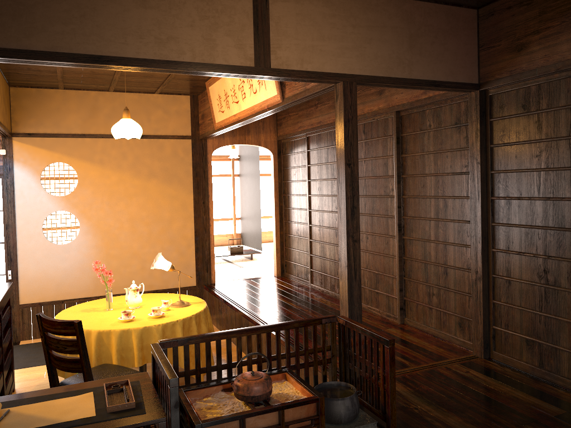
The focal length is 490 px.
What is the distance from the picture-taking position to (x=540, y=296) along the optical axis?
3318 millimetres

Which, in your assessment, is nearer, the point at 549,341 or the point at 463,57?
the point at 549,341

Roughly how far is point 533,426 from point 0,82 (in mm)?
5501

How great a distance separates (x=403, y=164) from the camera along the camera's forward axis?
462 centimetres

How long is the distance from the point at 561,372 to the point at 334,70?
2439 mm

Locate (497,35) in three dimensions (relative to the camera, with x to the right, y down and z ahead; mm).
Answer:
(1493, -1156, 3488)

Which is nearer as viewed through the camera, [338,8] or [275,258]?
[338,8]

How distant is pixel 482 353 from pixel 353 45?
2.44m

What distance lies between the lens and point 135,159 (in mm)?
6429

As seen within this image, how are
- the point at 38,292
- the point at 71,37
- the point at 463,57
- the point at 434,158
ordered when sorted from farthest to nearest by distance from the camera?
1. the point at 38,292
2. the point at 434,158
3. the point at 463,57
4. the point at 71,37

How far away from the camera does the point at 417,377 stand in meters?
3.38

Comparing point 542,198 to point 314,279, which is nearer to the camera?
point 542,198

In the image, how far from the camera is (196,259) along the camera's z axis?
676cm

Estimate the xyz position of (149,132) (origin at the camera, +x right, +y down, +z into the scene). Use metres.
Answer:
(-1.78, -0.89, 6.49)

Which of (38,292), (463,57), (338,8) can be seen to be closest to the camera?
(338,8)

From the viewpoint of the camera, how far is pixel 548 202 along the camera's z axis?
10.6 ft

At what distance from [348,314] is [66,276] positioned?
14.0ft

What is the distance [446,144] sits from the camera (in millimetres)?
4088

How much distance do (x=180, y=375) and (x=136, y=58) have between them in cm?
177

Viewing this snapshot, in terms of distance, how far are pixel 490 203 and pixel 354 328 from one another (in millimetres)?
1509

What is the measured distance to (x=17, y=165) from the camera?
19.3 feet

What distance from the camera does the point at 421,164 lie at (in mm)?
4384

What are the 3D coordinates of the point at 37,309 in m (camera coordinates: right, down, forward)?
(-3.00, 1.33, 5.99)
